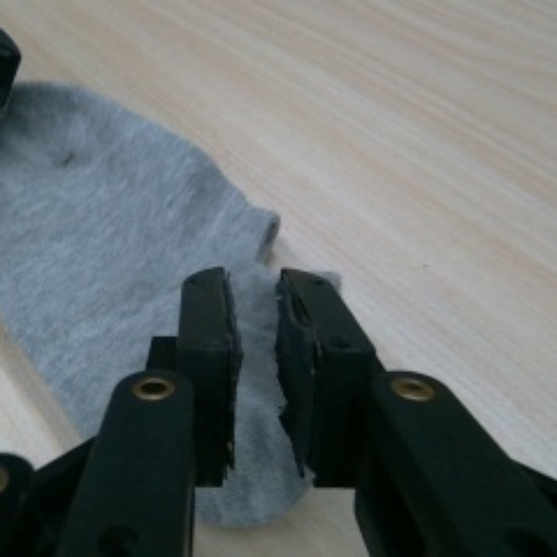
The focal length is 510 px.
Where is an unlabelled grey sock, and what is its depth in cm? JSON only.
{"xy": [93, 210], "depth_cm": 17.0}
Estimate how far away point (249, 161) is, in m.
0.186
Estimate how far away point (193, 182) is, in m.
0.164
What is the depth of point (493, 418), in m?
0.133
